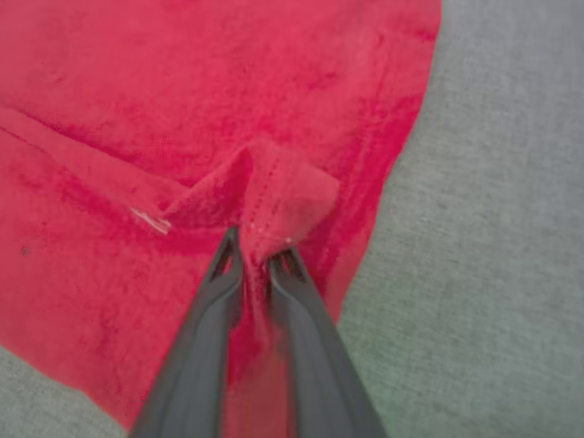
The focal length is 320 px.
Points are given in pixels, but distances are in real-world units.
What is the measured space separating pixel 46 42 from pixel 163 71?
0.071 metres

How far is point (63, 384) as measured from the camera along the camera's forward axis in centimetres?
10.8

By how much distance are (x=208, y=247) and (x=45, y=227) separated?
2.81 inches

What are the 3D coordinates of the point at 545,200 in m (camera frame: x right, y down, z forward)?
(0.099, -0.007, 0.133)

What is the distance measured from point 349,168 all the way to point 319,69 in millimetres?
50

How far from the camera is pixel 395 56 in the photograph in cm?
14.8

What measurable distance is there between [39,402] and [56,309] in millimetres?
36

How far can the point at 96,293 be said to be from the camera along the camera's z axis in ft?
0.369

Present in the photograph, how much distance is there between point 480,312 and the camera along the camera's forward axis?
120 millimetres

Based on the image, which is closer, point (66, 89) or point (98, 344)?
point (98, 344)

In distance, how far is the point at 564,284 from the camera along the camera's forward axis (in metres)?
0.124

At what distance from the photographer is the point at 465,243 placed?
126 mm

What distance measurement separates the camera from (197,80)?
0.455 feet

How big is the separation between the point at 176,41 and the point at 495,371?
0.622ft

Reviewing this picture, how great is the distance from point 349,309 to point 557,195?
0.095m

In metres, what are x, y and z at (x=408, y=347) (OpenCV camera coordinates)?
(0.041, 0.045, 0.116)

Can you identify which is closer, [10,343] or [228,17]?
[10,343]

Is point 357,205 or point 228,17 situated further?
point 228,17

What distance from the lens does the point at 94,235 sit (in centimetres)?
11.9

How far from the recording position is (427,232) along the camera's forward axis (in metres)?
0.127

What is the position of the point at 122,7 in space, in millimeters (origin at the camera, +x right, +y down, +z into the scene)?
(-89, -112, 153)
